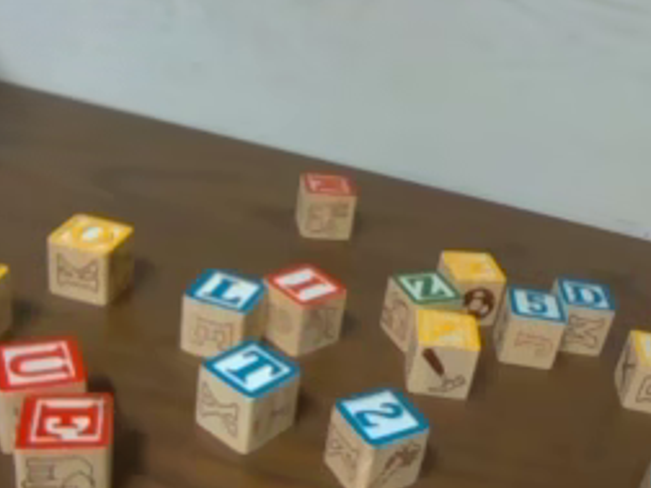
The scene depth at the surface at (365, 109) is 0.616 meters.
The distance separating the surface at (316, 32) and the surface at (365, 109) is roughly 0.062 meters.
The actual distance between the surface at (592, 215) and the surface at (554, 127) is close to 0.074 meters.
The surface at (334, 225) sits 0.525 meters from the camera.
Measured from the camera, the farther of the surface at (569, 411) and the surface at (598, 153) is the surface at (598, 153).
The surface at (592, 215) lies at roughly 0.607 meters from the camera.
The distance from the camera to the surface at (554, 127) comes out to 0.588 meters.
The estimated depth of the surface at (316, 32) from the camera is 0.601 meters.
